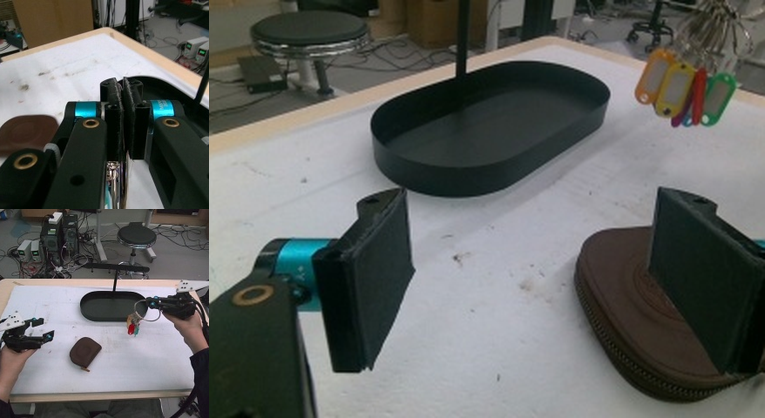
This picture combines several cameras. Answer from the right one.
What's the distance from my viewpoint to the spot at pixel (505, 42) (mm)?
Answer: Depth: 2407 mm.
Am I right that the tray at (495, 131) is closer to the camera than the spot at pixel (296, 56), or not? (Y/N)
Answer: Y
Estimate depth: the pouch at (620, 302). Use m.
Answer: Somewhere near 0.205 m.
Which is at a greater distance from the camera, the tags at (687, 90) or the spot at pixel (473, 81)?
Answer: It would be the spot at pixel (473, 81).
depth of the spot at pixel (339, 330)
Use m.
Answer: The camera is 0.077 m from the spot at pixel (339, 330).
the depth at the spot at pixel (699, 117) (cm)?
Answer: Somewhere near 32.3 cm.
